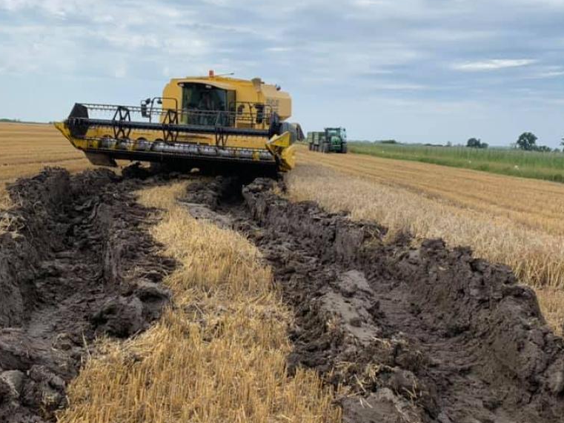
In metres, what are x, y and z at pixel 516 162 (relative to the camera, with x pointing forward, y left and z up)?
(37.64, -14.25, 2.98)

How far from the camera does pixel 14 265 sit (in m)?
5.93

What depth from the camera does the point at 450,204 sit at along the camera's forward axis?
14.1 meters

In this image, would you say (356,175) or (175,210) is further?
(356,175)

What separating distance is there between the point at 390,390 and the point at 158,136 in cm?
1145

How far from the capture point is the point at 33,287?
6053mm

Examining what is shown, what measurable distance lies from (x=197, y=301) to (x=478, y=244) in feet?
11.9

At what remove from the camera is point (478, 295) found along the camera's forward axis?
565 centimetres

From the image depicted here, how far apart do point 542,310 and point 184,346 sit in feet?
10.2

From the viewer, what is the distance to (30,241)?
278 inches

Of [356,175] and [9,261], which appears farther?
[356,175]

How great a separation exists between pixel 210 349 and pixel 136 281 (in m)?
1.46

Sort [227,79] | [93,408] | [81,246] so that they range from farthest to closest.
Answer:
[227,79] → [81,246] → [93,408]

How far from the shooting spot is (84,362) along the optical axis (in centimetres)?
401

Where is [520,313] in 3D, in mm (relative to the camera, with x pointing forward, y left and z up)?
(4924, -1902, -817)

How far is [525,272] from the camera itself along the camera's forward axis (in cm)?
652

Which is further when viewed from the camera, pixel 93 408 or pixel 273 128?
pixel 273 128

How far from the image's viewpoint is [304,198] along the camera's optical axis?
38.4 ft

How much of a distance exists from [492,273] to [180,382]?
10.9ft

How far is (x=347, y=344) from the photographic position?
439cm

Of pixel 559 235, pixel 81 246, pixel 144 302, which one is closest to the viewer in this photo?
pixel 144 302

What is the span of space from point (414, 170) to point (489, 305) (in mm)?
23145

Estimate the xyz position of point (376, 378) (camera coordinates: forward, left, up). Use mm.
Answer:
(3898, -601, -1074)
